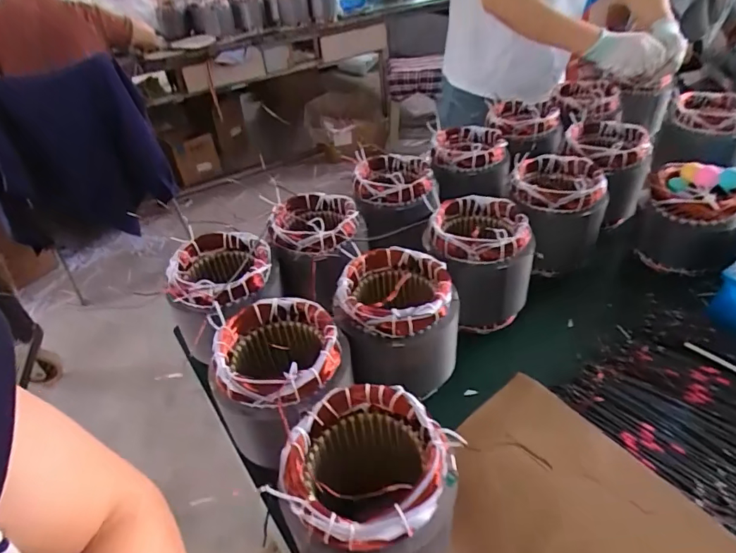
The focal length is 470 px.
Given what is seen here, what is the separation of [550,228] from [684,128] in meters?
0.456

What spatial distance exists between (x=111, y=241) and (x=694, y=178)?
7.961 ft

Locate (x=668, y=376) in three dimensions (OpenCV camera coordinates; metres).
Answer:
(0.383, 0.127, 0.597)

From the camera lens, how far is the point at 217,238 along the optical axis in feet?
2.331

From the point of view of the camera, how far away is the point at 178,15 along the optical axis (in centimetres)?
233.2

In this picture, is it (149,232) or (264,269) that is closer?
(264,269)

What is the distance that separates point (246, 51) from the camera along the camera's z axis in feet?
7.274

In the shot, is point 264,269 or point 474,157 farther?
point 474,157

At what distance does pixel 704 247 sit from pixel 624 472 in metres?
0.484

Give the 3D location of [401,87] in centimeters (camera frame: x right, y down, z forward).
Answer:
(18.6, -105.4, 261.2)

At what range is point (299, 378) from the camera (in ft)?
1.543

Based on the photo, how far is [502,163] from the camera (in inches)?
34.85

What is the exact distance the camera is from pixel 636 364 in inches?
24.61

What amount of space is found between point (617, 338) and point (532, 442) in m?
0.256

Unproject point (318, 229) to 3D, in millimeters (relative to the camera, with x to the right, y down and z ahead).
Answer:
(-71, -67, 674)

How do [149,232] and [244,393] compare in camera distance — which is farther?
[149,232]

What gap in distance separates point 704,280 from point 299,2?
2.012 meters

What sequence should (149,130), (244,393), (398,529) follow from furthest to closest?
(149,130) > (244,393) > (398,529)

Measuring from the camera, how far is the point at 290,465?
392 mm

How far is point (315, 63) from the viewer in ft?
8.765

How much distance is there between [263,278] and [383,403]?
0.887 ft

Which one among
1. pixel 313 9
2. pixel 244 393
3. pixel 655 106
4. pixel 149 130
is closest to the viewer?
pixel 244 393

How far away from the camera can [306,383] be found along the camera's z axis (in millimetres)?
473
